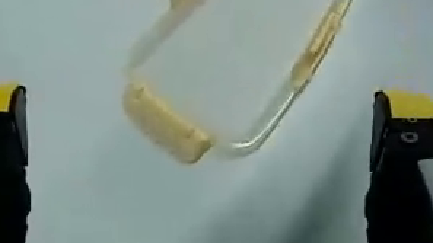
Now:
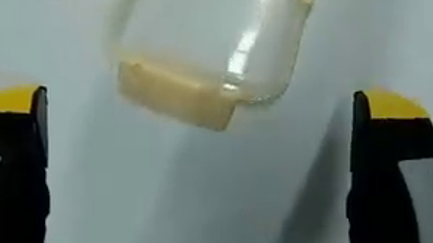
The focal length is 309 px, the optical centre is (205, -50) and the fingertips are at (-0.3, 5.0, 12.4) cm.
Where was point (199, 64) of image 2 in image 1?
[192, 106]
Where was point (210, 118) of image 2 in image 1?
[185, 150]
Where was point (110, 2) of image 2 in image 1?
[141, 37]
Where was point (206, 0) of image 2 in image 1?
[217, 58]
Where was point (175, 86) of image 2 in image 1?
[165, 116]
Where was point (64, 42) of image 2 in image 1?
[93, 58]
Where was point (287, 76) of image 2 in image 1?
[260, 137]
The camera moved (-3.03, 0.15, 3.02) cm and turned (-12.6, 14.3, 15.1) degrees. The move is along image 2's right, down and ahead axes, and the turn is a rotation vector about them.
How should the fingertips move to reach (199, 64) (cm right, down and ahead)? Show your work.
Same point in image 1: (192, 106)
Lens distortion: too large to triangulate
Estimated depth: about 16.0 cm
Right of the camera: about -0.3 cm
Down from the camera: about 6.2 cm
From the fingertips = (right, down, depth) - fingertips = (-0.3, 6.2, 16.0) - (-0.3, 5.0, 12.4) = (0.0, 1.2, 3.6) cm
Between the fingers? no
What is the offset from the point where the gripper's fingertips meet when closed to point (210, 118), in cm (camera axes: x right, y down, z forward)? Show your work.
Same point in image 1: (185, 150)
Lens distortion: too large to triangulate
Estimated depth: about 14.3 cm
Right of the camera: about 0.3 cm
Down from the camera: about 8.7 cm
From the fingertips = (right, down, depth) - fingertips = (0.3, 8.7, 14.3) - (-0.3, 5.0, 12.4) = (0.6, 3.7, 1.9) cm
Between the fingers? no
